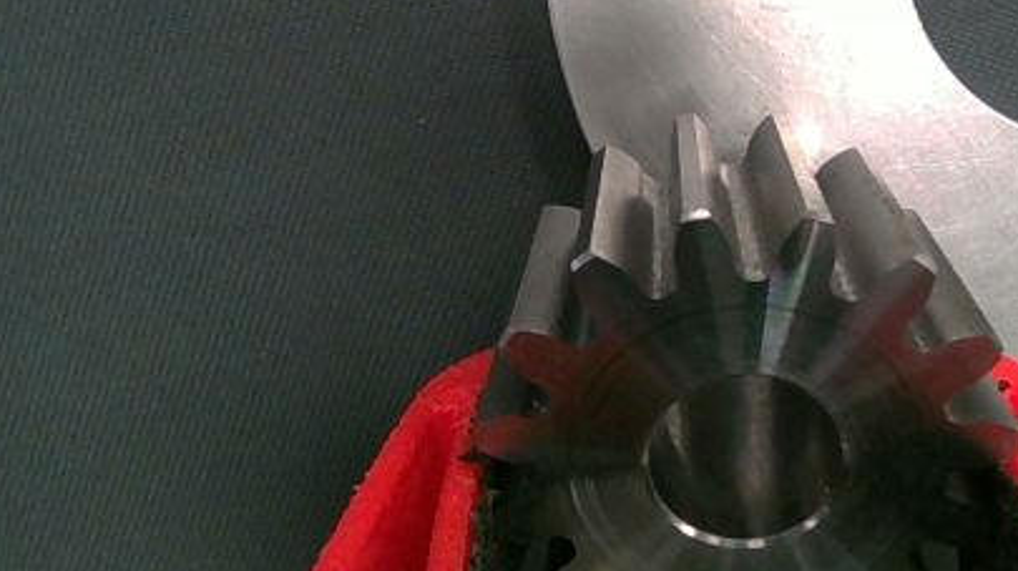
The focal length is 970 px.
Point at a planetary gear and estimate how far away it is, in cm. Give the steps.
Pixel: (745, 403)
Endpoints: (509, 328), (973, 471)
Size in pixels = √((973 − 509)² + (471 − 328)²) = 486 px
Real size ≈ 3.8 cm
Distance = focal length × real size ÷ size in pixels = 970 × 3.8 ÷ 486 = 7.6 cm
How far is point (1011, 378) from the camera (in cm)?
8.5
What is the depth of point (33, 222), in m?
0.133
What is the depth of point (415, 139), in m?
0.128
